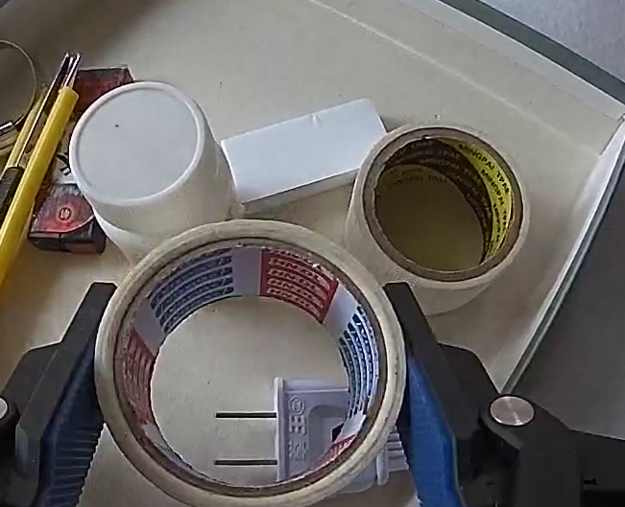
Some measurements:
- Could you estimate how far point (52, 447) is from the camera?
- 0.074 m
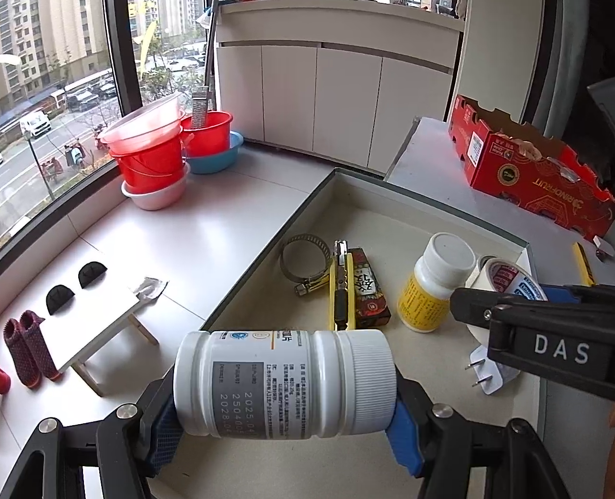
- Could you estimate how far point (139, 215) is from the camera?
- 1.131 m
